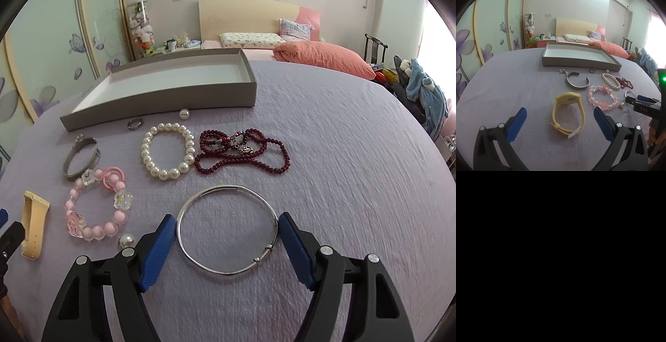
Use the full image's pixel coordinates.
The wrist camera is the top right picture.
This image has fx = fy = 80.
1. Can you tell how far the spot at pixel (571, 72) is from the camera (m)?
0.235
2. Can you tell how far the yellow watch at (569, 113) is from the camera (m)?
0.153
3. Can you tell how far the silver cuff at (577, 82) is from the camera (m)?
0.220
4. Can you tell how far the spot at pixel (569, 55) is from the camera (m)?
0.346
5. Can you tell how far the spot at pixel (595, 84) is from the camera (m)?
0.218
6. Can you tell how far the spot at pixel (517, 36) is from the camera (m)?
1.374
